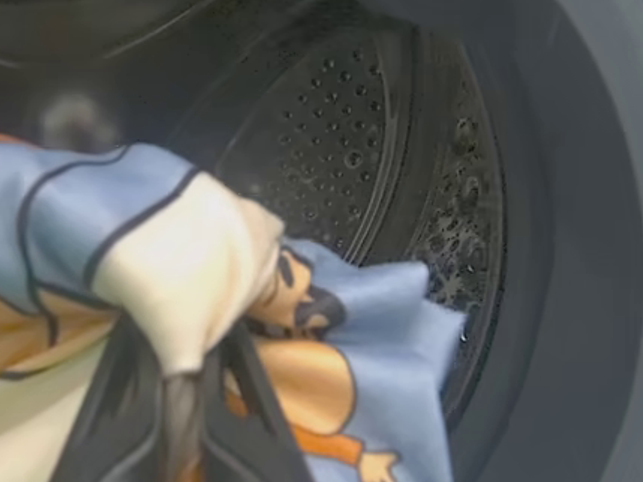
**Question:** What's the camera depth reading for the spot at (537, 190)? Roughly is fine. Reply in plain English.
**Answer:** It's roughly 0.23 meters from the lens.

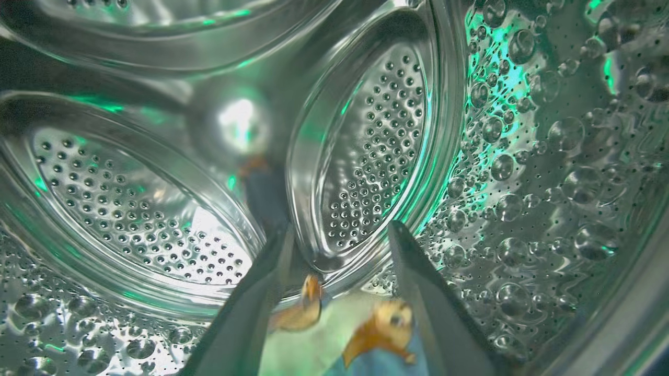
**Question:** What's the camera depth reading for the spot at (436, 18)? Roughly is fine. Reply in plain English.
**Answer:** It's roughly 0.22 meters from the lens.

